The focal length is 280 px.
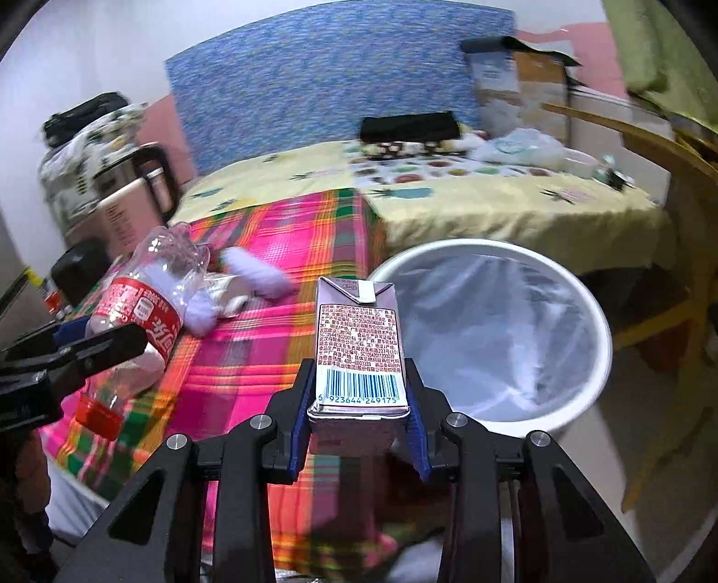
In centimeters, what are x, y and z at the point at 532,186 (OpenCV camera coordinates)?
(50.4, -30.4, 67.1)

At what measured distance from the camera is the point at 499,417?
0.286 m

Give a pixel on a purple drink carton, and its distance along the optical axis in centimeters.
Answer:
(358, 346), 11.0 centimeters

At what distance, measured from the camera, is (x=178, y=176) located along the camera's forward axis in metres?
1.318

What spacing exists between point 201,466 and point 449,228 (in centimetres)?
60.9

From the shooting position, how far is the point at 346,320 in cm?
11.9

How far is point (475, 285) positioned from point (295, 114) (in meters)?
1.362

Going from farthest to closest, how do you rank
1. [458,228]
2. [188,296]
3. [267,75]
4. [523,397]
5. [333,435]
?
[267,75]
[458,228]
[523,397]
[188,296]
[333,435]

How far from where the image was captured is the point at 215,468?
0.199 ft

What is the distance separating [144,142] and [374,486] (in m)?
1.618

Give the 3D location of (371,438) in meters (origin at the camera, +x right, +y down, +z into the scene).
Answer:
(0.005, 0.056, 0.098)

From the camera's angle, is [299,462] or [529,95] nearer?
[299,462]

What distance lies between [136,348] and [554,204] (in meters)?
0.808

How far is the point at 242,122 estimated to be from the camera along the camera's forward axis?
1.232 metres

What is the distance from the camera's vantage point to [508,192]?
65.0 centimetres

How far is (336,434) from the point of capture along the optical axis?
0.095 metres

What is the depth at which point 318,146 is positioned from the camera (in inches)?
51.28

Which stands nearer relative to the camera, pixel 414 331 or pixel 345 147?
pixel 414 331
